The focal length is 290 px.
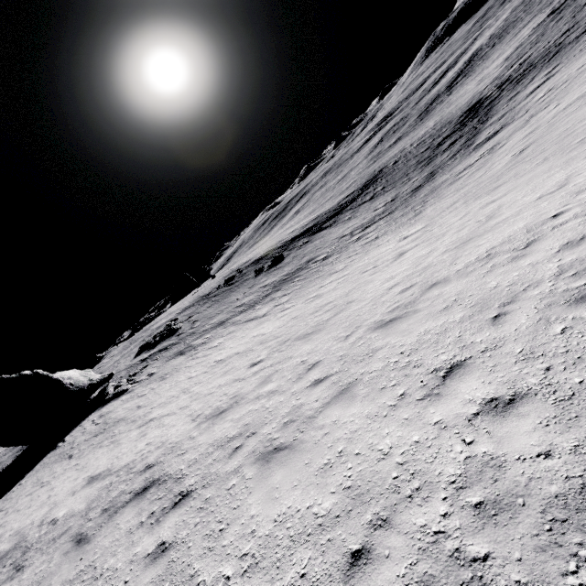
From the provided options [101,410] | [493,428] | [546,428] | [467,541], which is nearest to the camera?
[467,541]

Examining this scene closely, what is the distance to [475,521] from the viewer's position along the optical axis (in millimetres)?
2650

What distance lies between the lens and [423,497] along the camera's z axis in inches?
123

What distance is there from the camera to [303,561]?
3.32 meters

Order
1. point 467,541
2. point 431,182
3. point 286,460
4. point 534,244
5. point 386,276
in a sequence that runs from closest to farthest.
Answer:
point 467,541, point 286,460, point 534,244, point 386,276, point 431,182

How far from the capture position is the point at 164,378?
18.6 metres

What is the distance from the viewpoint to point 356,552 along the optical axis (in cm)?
305

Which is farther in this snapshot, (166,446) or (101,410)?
(101,410)

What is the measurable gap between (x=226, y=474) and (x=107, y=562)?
2731 millimetres

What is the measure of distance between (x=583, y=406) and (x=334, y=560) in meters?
3.01

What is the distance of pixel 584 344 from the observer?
11.6ft

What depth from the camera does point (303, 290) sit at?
2073 cm

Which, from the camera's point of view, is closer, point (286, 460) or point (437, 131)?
point (286, 460)

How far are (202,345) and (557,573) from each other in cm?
2121

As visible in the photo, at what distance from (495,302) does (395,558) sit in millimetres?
4544

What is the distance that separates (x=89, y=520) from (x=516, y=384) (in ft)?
34.0

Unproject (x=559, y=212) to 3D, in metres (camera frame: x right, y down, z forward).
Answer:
(6.45, -1.94, 7.08)

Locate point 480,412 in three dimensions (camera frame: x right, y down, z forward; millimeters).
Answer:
(2294, 1464, 3590)

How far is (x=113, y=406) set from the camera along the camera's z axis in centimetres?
1862

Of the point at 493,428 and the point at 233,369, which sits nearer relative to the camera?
the point at 493,428

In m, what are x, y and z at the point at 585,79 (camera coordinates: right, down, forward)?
(17.63, -12.88, 17.66)

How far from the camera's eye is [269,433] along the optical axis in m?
6.30

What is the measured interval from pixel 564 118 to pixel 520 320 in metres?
17.5
